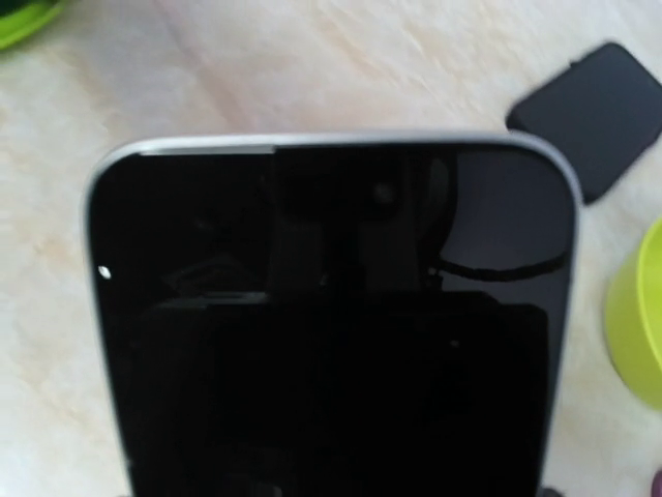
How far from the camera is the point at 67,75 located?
25.3 cm

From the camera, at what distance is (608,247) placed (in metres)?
0.286

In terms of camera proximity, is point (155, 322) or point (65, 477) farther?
point (65, 477)

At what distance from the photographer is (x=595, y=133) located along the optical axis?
11.95 inches

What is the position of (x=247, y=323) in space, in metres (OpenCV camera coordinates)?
(-0.011, 0.011, 0.077)

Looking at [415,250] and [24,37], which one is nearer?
[415,250]

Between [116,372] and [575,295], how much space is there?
0.253 meters

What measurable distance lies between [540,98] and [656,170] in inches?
4.03

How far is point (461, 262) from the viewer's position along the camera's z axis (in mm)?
77

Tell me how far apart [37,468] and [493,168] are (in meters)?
0.201

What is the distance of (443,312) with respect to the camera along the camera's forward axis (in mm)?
79

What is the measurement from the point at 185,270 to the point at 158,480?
0.039m

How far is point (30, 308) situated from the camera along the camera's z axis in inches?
8.11

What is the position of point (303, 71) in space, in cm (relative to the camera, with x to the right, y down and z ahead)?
(-1.2, -9.8, 28.5)

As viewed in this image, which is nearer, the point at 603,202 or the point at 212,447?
the point at 212,447

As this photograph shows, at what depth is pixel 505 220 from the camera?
7.5 cm

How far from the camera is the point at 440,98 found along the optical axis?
299 millimetres

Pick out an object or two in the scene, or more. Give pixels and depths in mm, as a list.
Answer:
- phone (331, 331): 78 mm
